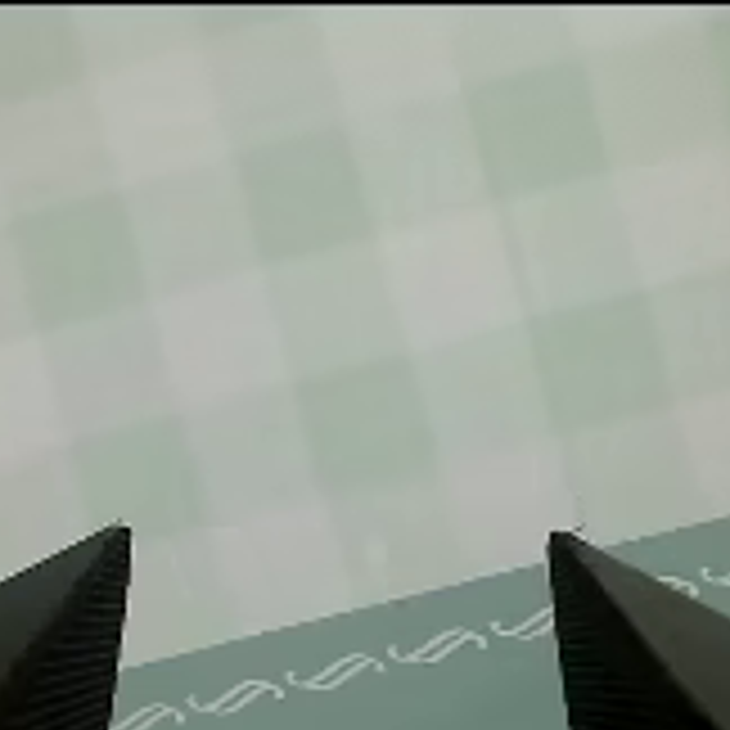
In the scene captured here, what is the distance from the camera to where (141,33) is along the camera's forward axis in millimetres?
359

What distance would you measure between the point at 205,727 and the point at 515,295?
17.6 centimetres

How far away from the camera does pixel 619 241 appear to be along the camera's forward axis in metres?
0.350

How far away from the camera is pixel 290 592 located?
355 mm

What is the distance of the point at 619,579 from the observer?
0.351 feet

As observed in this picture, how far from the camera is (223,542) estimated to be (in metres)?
0.356

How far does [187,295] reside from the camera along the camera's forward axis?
0.357 m

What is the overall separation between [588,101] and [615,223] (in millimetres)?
40

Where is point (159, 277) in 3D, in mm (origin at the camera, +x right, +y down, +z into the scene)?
(-68, -29, 358)

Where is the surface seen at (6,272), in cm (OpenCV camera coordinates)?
(-11.9, -3.1, 36.1)

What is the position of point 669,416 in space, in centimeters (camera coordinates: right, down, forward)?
(9.8, 1.7, 34.9)

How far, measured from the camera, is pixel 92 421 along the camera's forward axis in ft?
1.177

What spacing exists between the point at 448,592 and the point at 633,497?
6.7 centimetres

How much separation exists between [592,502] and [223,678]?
0.442 ft

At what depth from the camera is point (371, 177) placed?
354mm

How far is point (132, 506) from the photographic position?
358mm

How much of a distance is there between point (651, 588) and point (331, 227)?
26.2 cm

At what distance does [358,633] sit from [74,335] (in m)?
0.136
